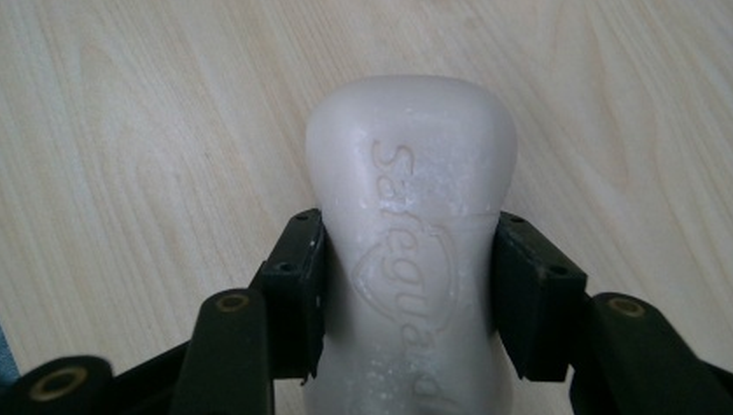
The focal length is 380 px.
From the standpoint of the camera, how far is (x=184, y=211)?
146mm

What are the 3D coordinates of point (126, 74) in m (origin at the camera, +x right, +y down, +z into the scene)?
(-0.095, -0.053, 0.150)

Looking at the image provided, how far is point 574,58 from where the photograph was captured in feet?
0.512

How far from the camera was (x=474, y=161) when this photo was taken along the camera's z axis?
7.1 cm

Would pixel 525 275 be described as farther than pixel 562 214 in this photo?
No

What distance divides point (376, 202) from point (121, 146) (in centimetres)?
12.6

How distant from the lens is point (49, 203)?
0.475 feet

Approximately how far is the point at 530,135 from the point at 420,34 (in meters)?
0.061

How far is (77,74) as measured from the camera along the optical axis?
0.149 m

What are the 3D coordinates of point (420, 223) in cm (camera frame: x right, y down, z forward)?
(1.0, 0.3, 7.0)

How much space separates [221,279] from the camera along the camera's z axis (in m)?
0.144

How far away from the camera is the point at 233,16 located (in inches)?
6.04

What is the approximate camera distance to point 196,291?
0.144 metres

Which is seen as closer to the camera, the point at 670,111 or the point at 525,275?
the point at 525,275

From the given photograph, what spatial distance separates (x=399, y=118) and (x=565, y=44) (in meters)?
0.126

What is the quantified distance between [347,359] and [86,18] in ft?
0.558

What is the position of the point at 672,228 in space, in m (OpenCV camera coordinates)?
(0.123, 0.008, 0.151)

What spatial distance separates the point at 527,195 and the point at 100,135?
169 mm

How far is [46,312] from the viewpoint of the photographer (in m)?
0.141

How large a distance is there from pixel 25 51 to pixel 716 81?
27.9cm

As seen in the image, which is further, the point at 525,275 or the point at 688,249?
the point at 688,249
